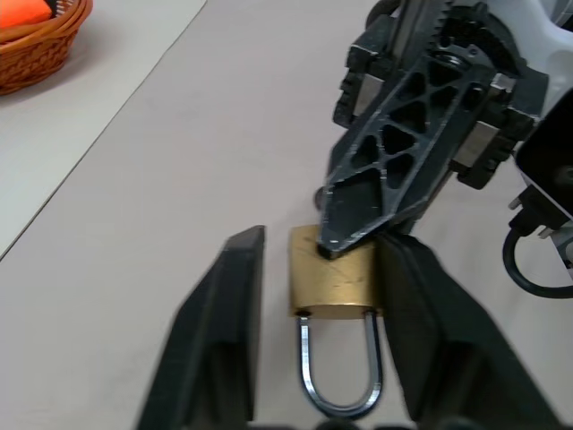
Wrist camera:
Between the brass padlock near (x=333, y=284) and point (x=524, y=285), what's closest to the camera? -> The brass padlock near (x=333, y=284).
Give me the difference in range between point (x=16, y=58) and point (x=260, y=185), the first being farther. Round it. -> Approximately 2 inches.
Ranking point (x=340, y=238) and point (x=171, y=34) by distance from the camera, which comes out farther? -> Point (x=171, y=34).
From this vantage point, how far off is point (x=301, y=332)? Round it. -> Approximately 3 inches.
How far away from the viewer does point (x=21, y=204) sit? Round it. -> Approximately 10 inches.
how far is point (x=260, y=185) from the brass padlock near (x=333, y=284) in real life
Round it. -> Approximately 8 inches.
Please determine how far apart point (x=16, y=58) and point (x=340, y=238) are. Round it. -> Approximately 16 inches.
